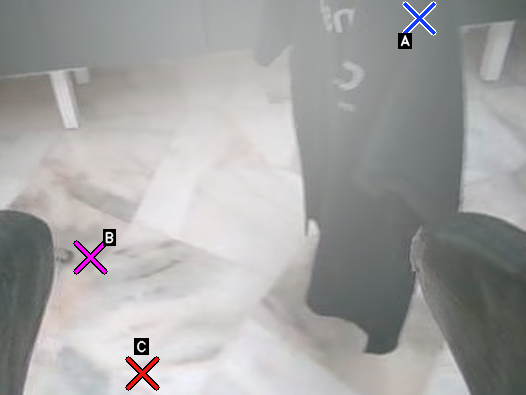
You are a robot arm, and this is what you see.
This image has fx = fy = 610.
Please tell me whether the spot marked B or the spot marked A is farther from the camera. Farther: the spot marked B
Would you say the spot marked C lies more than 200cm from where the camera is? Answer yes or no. no
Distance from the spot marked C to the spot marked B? 28.6cm or so.
